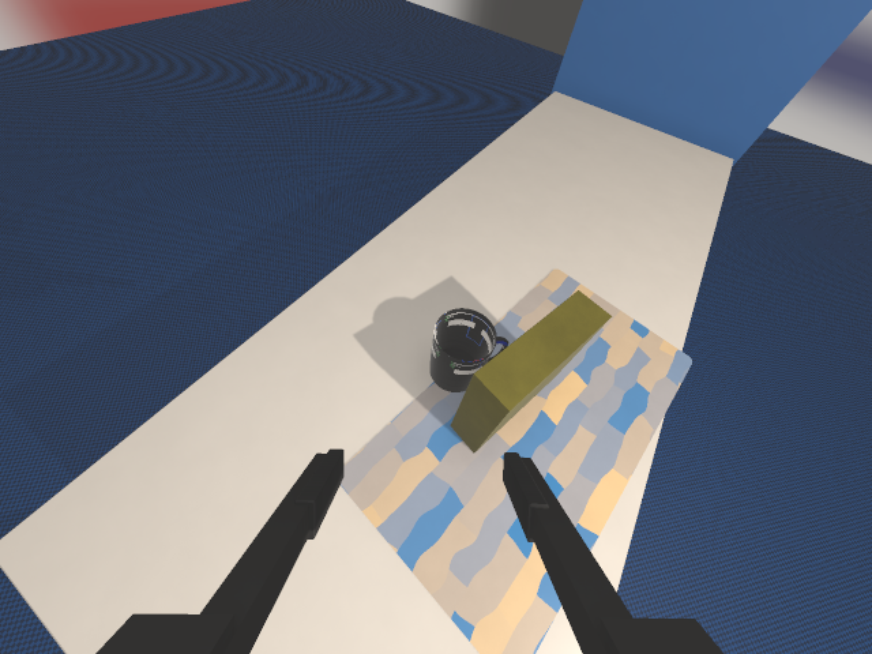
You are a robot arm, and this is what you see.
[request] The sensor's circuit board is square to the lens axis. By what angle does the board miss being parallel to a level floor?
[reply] around 34 deg
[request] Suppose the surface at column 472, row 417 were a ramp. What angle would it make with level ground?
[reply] around 90 deg
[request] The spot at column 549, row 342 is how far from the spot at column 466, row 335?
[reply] around 166 millimeters
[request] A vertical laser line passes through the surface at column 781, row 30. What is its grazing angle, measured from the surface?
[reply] around 0 deg
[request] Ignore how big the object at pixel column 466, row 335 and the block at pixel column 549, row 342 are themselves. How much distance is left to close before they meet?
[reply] around 18 millimeters
